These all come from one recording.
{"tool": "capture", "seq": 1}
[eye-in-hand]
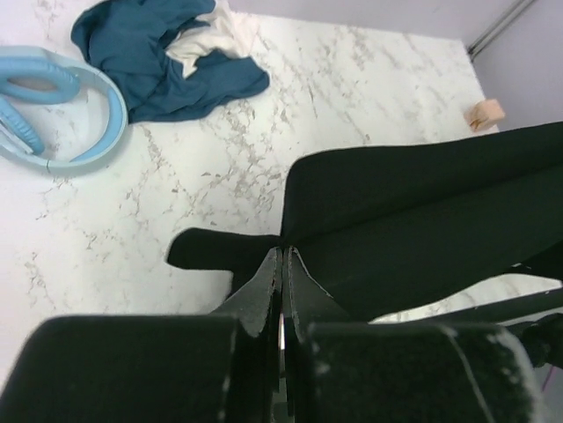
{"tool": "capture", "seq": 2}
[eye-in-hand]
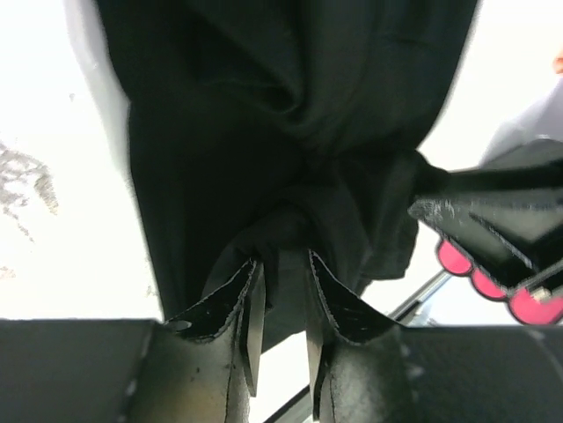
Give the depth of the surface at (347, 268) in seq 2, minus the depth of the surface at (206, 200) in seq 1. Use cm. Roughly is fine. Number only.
-39
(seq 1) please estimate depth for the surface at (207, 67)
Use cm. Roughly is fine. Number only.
65
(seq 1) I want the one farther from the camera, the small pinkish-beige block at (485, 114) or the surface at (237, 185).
small pinkish-beige block at (485, 114)
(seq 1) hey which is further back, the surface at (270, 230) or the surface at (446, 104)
surface at (446, 104)
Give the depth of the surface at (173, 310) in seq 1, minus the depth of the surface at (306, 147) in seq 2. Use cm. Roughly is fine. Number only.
33
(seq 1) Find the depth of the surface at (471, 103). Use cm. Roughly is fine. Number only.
89
